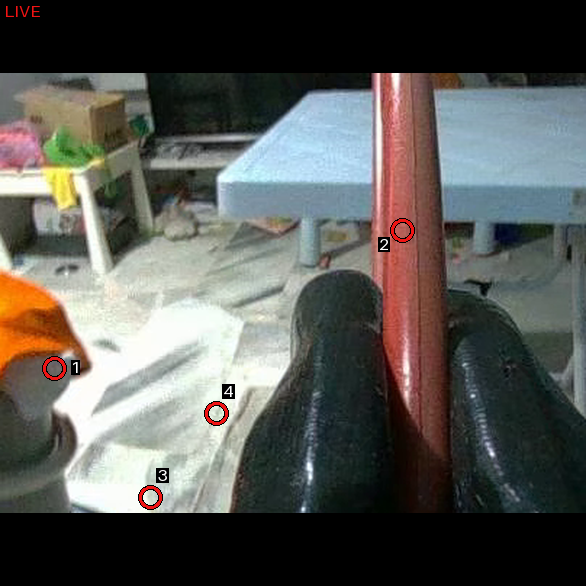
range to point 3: 1.24 meters
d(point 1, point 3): 0.70 meters
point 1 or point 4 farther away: point 4
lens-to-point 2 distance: 0.08 meters
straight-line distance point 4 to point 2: 1.42 meters
